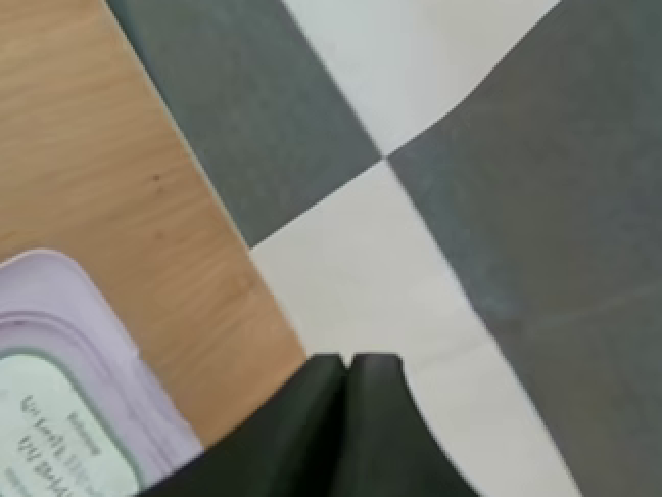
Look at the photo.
Q1. closest to cam between the lid at 19,420 and the surface at 274,144?
A1. the lid at 19,420

Q2. How far into the scene is the surface at 203,13, counting from the camera in centimeters?
A2. 32.6 centimetres

Q3. Which of the surface at 532,70 or the surface at 336,195 is the shorter distance from the camera?
A3. the surface at 532,70

Q4. What's the distance from my viewpoint to the surface at 640,15 in centimeters?
A4. 19.1 centimetres

Q5. How much distance separates the camera from the surface at 538,58 in centimeters?
A5. 22.5 centimetres

